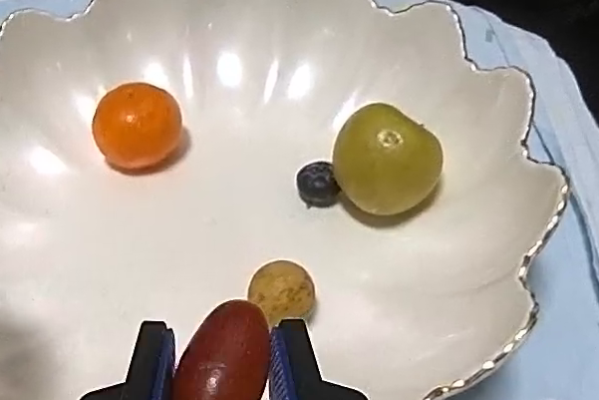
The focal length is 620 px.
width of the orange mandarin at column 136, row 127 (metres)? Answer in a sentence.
The real-world width of the orange mandarin at column 136, row 127 is close to 0.045m.
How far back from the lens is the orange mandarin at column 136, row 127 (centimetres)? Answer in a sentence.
Along the camera's viewing axis, the orange mandarin at column 136, row 127 is 29.2cm out.
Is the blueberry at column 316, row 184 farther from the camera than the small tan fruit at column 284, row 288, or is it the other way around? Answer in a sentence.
Of the blueberry at column 316, row 184 and the small tan fruit at column 284, row 288, the one farther from the camera is the blueberry.
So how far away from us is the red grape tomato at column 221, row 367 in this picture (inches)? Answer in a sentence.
The red grape tomato at column 221, row 367 has a depth from the camera of 4.3in.
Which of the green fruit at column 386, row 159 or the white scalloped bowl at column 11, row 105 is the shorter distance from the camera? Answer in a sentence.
Weighing the green fruit at column 386, row 159 against the white scalloped bowl at column 11, row 105 for camera distance, the nearer is the green fruit.
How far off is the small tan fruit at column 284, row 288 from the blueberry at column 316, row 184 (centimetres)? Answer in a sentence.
The blueberry at column 316, row 184 and the small tan fruit at column 284, row 288 sit about 6.6cm from each other.
